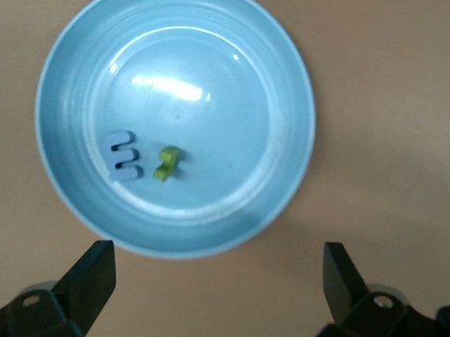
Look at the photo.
Operator: Which way is the blue plate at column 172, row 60 from the fingertips, left or right, and how far, in cm?
Robot: left by 4.1
Operator: What depth would a depth sensor at the camera report for the blue plate, in cm? Leave out the unit.
Robot: 26.4
Operator: Gripper-frame vertical error to the blue plate, in cm?
Robot: up by 10.3
